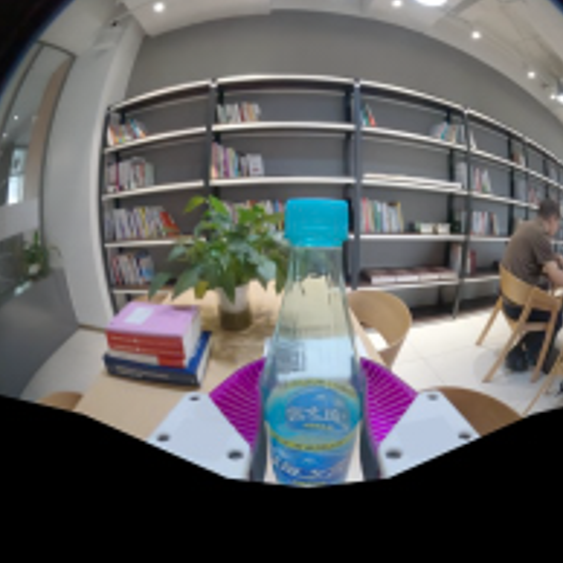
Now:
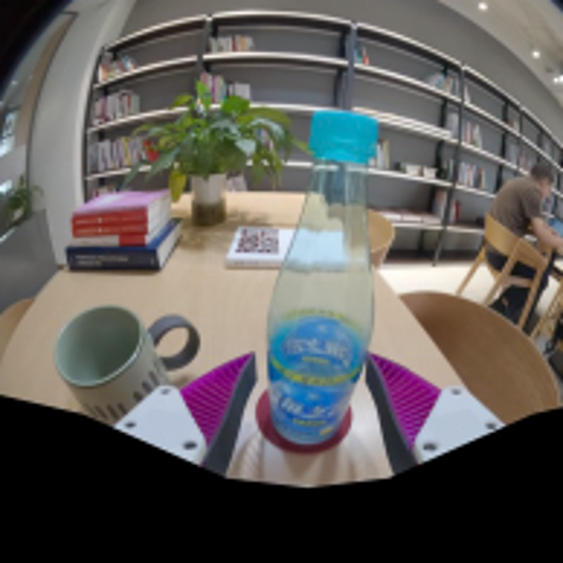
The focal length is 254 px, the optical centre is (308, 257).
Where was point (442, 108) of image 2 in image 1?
[450, 158]
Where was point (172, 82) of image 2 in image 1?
[184, 152]
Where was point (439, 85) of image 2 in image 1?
[445, 135]
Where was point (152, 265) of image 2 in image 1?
[192, 383]
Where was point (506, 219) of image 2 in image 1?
[519, 270]
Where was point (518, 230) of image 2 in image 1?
[531, 278]
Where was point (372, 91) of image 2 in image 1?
[381, 152]
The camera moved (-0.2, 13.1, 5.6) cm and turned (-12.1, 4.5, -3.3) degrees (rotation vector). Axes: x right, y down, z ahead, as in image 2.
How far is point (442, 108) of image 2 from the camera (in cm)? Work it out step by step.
In image 1: (450, 158)
Lens distortion: too large to triangulate
Depth by eye ≈ 189.5 cm
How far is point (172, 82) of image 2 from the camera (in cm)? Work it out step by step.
In image 1: (184, 152)
Lens distortion: too large to triangulate
Depth by eye ≈ 146.1 cm
